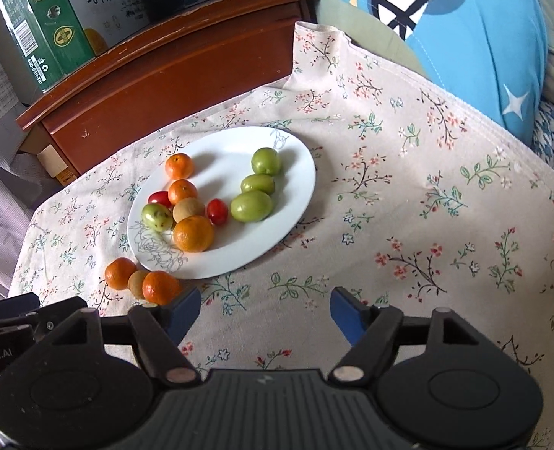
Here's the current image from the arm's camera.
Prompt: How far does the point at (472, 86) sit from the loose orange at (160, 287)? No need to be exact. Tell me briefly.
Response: It comes to 27 centimeters.

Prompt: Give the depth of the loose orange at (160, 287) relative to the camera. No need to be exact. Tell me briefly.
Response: 20 centimeters from the camera.

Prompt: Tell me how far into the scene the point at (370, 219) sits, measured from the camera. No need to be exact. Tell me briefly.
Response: 22 centimeters, roughly.

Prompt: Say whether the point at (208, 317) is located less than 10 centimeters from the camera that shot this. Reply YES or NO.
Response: NO

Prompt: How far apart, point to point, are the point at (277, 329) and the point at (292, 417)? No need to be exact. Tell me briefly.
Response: That's roughly 15 centimeters.

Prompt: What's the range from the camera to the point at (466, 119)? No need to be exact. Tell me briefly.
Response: Roughly 16 centimeters.

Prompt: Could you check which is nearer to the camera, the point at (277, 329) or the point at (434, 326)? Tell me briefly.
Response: The nearer one is the point at (434, 326).

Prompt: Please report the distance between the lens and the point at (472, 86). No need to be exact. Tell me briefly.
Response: About 15 centimeters.

